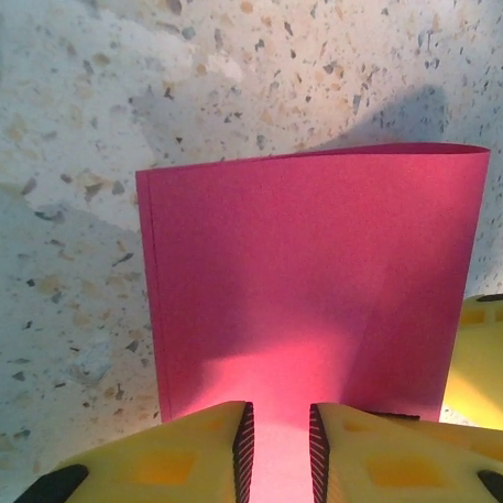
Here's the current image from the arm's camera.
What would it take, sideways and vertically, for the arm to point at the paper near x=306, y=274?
Needs 0.5 centimetres right and 2.5 centimetres up to point at the paper.

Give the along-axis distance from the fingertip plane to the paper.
I'd say 2.0 centimetres.

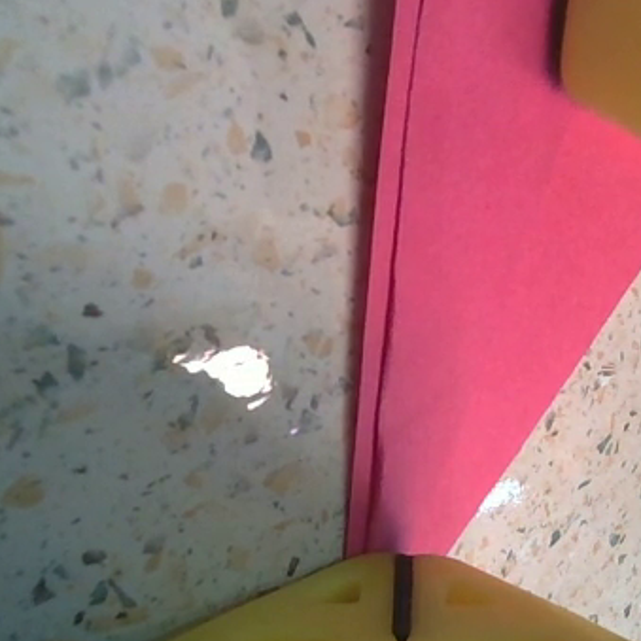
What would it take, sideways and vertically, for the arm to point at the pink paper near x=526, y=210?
Needs 1.5 centimetres right and 4.3 centimetres up to point at the pink paper.

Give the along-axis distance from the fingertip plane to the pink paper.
I'd say 2.2 centimetres.

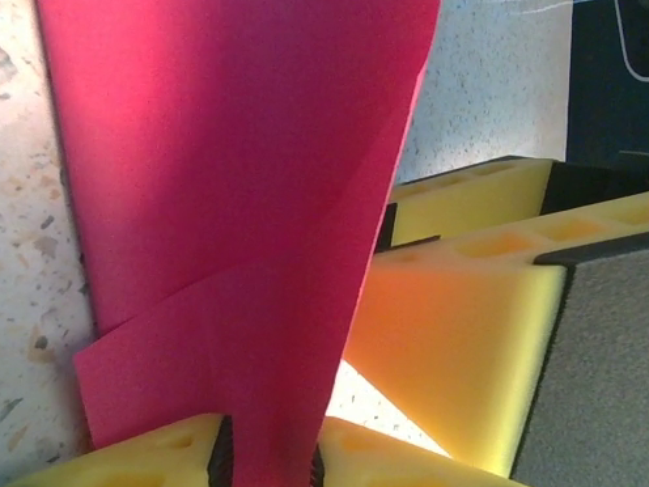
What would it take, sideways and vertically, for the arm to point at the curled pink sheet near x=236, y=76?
Needs 0.5 centimetres left and 6.1 centimetres up to point at the curled pink sheet.

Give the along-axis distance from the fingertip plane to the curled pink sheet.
I'd say 1.4 centimetres.

